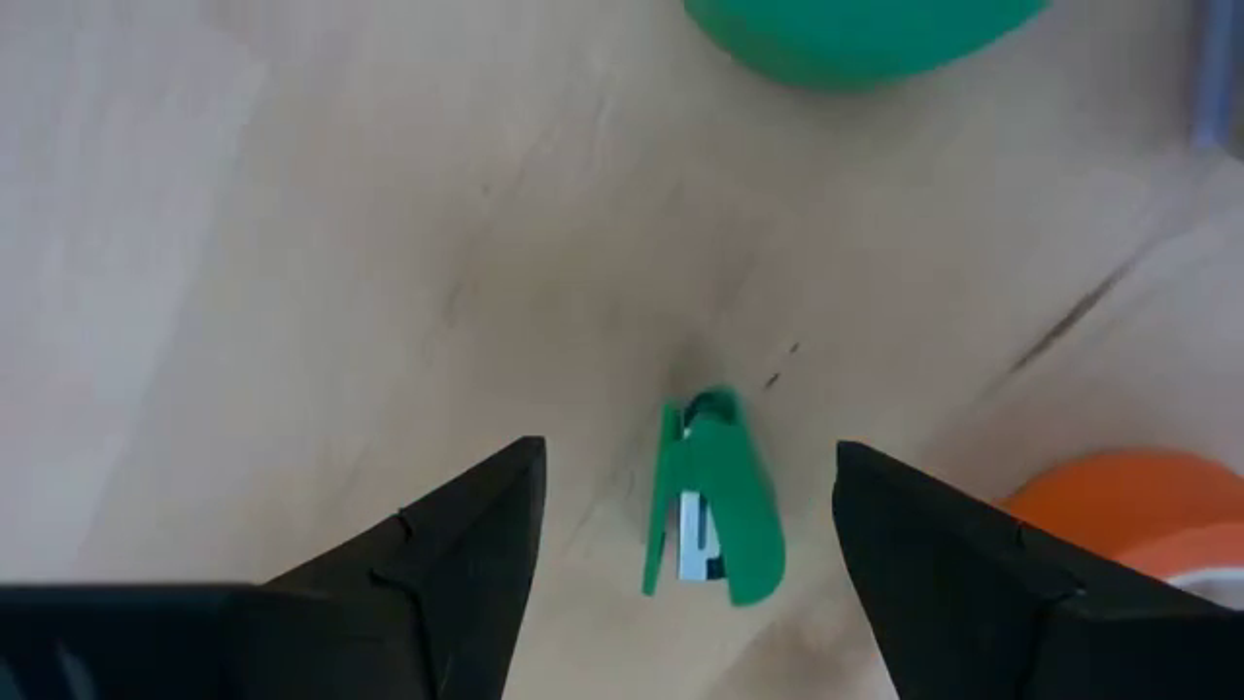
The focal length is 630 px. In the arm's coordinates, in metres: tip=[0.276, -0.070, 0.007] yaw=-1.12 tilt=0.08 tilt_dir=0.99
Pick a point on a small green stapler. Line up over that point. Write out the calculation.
Small green stapler: at (710, 525)
Spot straight below the gripper: (685, 462)
Offset right in the image ≈ 0.005 m
Offset up in the image ≈ -0.015 m
Image right, in the arm's axes = (cos(yaw), sin(yaw)) = (cos(-1.12), sin(-1.12)) = (0.436, -0.900)
Image up, in the arm's axes = (-sin(yaw), cos(yaw)) = (0.900, 0.436)
Move = offset right × image right + offset up × image up = 0.005 × (0.436, -0.900) + (-0.015) × (0.900, 0.436) = (-0.011, -0.011) m
Goal = tip + move = (0.276, -0.070) + (-0.011, -0.011) = (0.265, -0.081) m
Length of the move = √((-0.011)² + (-0.011)²) = 0.016 m
Lined up before the move (within 0.02 m)? 0.016 < 0.02, so yes
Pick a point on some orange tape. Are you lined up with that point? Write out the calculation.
Orange tape: at (1147, 516)
Spot straight below the gripper: (685, 462)
Offset right in the image ≈ 0.077 m
Offset up in the image ≈ -0.008 m
Image right, in the arm's axes = (cos(yaw), sin(yaw)) = (cos(-1.12), sin(-1.12)) = (0.436, -0.900)
Image up, in the arm's axes = (-sin(yaw), cos(yaw)) = (0.900, 0.436)
Move = offset right × image right + offset up × image up = 0.077 × (0.436, -0.900) + (-0.008) × (0.900, 0.436) = (0.026, -0.073) m
Goal = tip + move = (0.276, -0.070) + (0.026, -0.073) = (0.302, -0.143) m
Length of the move = √(0.026² + (-0.073)²) = 0.077 m
Lined up (within 0.02 m)? 0.077 ≥ 0.02, so no
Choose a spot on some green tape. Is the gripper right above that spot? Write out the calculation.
Green tape: at (854, 30)
Spot straight below the gripper: (685, 462)
Offset right in the image ≈ 0.020 m
Offset up in the image ≈ 0.066 m
Image right, in the arm's axes = (cos(yaw), sin(yaw)) = (cos(-1.12), sin(-1.12)) = (0.436, -0.900)
Image up, in the arm's axes = (-sin(yaw), cos(yaw)) = (0.900, 0.436)
Move = offset right × image right + offset up × image up = 0.020 × (0.436, -0.900) + 0.066 × (0.900, 0.436) = (0.068, 0.011) m
Goal = tip + move = (0.276, -0.070) + (0.068, 0.011) = (0.344, -0.059) m
Length of the move = √(0.068² + 0.011²) = 0.069 m
Lined up (within 0.02 m)? 0.069 ≥ 0.02, so no
